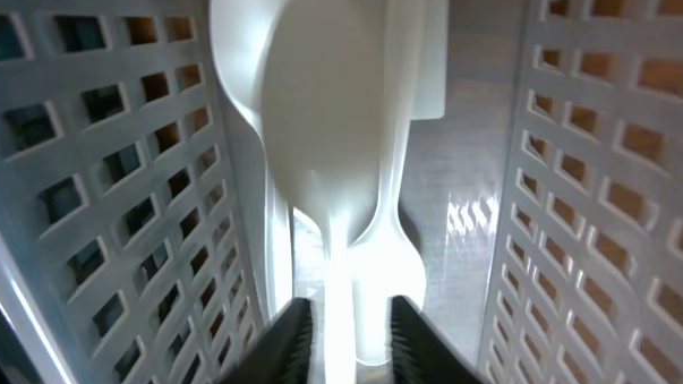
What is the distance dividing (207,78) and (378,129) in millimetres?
60

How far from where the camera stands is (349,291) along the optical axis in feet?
0.507

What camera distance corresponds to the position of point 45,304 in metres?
0.063

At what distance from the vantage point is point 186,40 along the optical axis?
110 millimetres

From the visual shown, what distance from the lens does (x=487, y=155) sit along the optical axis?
0.453ft

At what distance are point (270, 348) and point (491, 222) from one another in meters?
0.110

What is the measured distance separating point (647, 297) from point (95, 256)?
115 mm

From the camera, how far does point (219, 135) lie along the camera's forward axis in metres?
0.131

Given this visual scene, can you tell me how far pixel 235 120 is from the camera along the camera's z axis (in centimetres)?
13.3

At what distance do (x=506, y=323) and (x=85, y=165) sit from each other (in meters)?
0.151

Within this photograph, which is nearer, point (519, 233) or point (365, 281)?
point (519, 233)

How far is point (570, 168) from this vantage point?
10.3 centimetres

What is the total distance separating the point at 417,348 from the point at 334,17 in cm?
9.7

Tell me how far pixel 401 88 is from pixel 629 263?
0.267ft

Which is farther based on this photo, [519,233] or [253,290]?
[253,290]

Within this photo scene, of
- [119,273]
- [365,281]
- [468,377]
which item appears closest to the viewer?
[468,377]

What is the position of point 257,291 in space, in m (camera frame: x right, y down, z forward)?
(-0.037, 0.045, 0.165)

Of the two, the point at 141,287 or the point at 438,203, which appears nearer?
the point at 141,287

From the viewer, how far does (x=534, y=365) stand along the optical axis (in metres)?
0.127

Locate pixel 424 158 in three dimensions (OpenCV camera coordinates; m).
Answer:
(0.031, -0.013, 0.139)

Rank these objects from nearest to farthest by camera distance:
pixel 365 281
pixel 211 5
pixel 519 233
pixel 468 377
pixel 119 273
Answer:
pixel 468 377 < pixel 119 273 < pixel 211 5 < pixel 519 233 < pixel 365 281

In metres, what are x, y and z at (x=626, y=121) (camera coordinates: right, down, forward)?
(0.063, -0.016, 0.080)

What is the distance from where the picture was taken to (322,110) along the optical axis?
12.6cm
